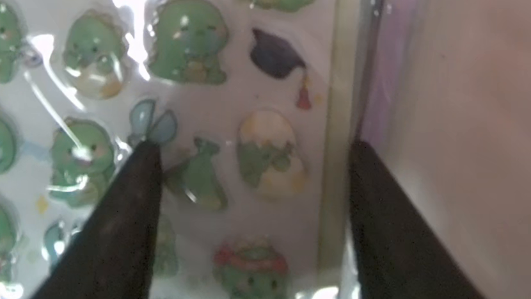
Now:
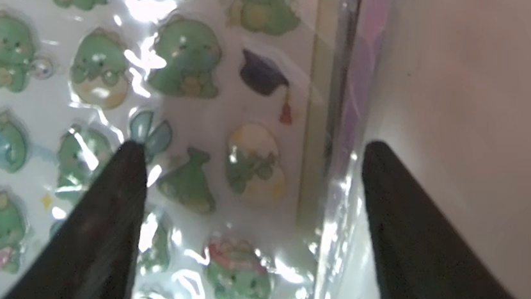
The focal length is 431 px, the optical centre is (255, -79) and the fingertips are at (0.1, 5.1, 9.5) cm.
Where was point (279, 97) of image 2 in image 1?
[296, 80]
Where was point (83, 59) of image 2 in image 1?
[75, 44]
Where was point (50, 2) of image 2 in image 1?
out of view
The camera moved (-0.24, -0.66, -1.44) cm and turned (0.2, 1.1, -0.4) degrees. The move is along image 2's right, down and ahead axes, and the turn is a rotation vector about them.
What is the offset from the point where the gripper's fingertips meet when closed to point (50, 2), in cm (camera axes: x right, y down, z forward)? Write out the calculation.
Match in image 1: out of view, so can't triangulate
Depth ~ 11.1 cm
Right of the camera = (x - centre x) * depth / focal length = (50 - 255) * 11.1 / 431 = -5.3 cm
Down from the camera = (y - centre y) * depth / focal length = (2 - (-79)) * 11.1 / 431 = 2.1 cm
Offset = (right, down, depth) - fingertips = (-5.3, 2.1, 11.1) - (0.1, 5.1, 9.5) = (-5.4, -3.0, 1.6) cm
Between the fingers? no
